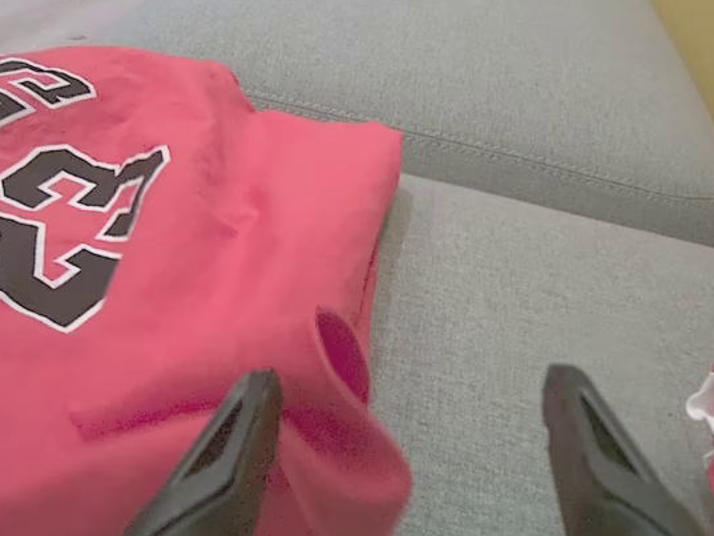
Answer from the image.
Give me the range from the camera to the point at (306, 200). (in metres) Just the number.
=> 0.253
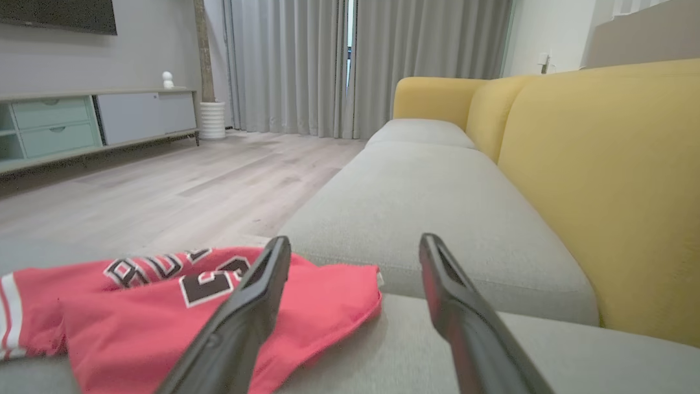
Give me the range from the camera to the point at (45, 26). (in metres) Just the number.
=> 1.852
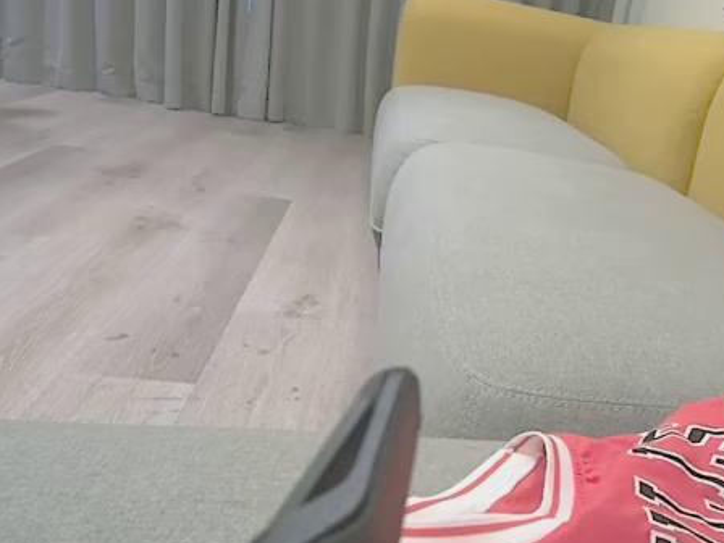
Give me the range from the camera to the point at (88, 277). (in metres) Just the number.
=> 1.620
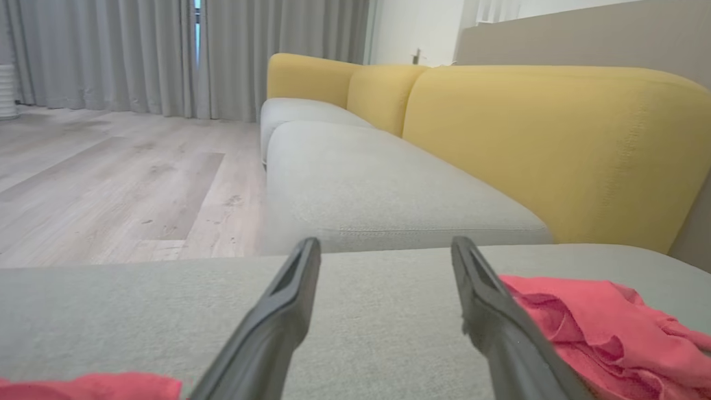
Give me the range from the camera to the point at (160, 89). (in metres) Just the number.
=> 3.103
